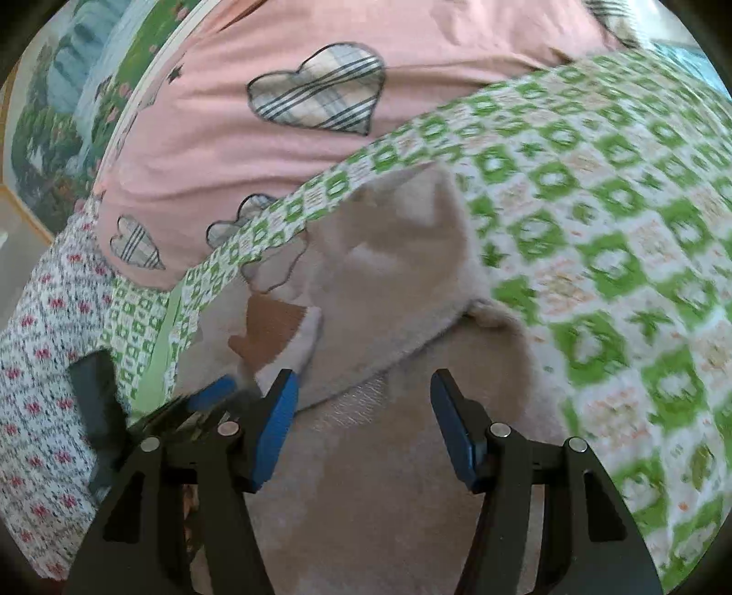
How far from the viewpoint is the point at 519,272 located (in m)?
0.174

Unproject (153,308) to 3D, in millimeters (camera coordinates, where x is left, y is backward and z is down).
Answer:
(611, -656, 12)

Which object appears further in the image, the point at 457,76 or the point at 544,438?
the point at 457,76

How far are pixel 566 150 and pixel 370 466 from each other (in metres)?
0.309

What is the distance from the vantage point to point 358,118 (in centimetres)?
34.7

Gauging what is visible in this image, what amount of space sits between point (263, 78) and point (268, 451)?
0.443m

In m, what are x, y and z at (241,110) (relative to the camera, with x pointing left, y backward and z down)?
(0.185, -0.325, -0.295)

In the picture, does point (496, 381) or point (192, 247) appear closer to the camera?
point (496, 381)

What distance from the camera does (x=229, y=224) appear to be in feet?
1.633

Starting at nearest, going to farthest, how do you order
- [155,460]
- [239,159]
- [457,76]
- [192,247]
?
[155,460] < [457,76] < [239,159] < [192,247]

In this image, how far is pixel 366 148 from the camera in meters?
0.385

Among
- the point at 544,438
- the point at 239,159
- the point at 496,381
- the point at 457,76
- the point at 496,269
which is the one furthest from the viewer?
the point at 239,159

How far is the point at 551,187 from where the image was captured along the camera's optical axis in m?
0.177

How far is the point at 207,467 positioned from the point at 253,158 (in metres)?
0.459

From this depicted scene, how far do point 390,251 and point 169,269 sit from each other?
0.650 m

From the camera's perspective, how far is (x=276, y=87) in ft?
0.989

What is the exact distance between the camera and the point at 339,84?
11.93 inches

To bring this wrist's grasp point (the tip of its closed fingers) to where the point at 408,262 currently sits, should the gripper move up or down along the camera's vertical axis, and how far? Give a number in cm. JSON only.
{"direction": "up", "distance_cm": 7.2}

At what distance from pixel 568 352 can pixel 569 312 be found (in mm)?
26

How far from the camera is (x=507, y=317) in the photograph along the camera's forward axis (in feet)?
0.498

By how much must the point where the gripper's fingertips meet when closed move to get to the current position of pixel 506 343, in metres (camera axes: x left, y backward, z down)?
(-0.083, -0.020, -0.013)

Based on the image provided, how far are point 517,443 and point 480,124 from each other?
0.341m

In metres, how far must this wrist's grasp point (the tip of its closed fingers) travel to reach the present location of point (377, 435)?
0.085

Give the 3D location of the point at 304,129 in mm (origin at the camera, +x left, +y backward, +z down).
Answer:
(88, -361, -263)

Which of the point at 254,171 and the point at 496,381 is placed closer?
the point at 496,381

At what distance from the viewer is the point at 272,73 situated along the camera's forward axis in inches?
11.24

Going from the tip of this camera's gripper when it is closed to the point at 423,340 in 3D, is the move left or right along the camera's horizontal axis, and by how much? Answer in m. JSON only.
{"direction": "right", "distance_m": 0.041}
